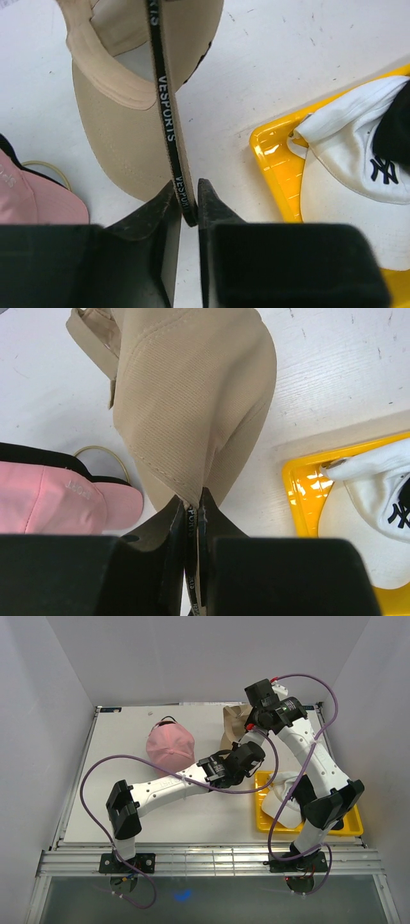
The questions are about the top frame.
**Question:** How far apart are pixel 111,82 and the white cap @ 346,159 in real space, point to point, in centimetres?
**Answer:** approx. 28.5cm

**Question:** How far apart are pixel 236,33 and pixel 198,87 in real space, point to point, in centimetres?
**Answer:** approx. 10.9cm

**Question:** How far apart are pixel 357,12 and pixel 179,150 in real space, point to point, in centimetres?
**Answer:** approx. 44.7cm

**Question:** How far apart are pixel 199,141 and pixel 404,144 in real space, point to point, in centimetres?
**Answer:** approx. 25.2cm

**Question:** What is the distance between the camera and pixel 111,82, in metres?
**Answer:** approx. 0.170m

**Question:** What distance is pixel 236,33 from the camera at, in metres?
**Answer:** approx. 0.402m

